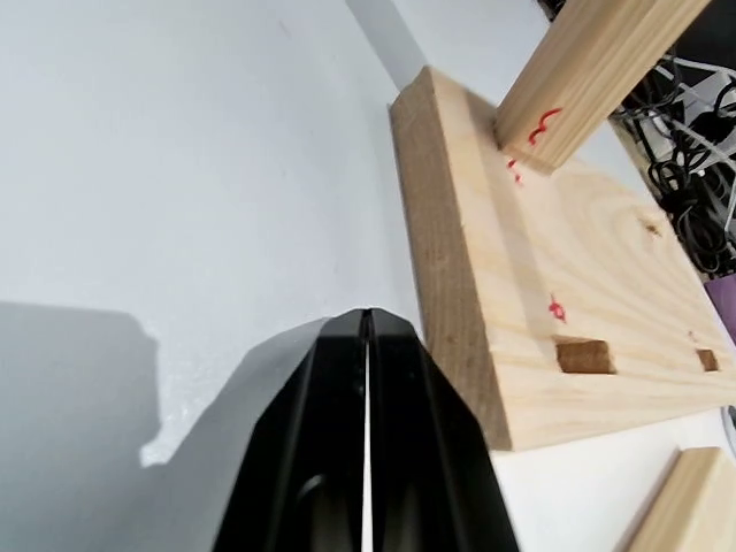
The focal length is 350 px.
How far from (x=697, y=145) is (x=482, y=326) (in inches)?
23.48

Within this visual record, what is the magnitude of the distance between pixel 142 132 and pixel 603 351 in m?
0.170

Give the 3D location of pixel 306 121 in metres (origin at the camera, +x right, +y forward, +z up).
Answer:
(-0.023, 0.131, 0.065)

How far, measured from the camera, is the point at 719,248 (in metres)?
0.417

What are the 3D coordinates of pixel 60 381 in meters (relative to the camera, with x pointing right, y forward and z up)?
(-0.061, 0.069, -0.017)

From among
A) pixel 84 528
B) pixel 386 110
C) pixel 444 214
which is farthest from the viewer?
pixel 386 110

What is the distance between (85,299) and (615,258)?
0.215 meters

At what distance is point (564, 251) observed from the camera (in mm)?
149

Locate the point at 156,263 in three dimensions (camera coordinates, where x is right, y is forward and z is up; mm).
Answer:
(-52, 86, 8)

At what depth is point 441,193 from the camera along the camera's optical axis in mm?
127

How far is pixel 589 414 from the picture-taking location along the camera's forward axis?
11.4 cm

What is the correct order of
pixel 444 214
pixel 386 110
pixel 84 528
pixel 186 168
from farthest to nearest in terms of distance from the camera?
1. pixel 386 110
2. pixel 444 214
3. pixel 186 168
4. pixel 84 528

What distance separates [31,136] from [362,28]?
0.156m

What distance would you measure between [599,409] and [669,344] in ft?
0.318

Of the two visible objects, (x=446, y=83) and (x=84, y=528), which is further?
(x=446, y=83)

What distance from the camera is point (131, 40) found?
104mm

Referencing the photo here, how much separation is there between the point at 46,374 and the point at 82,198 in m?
0.041

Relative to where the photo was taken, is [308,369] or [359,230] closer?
[308,369]

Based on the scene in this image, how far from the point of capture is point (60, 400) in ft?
0.223

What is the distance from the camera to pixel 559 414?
0.346ft

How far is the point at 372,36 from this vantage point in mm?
177

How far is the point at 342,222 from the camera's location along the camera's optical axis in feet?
0.403

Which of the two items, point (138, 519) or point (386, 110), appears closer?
point (138, 519)
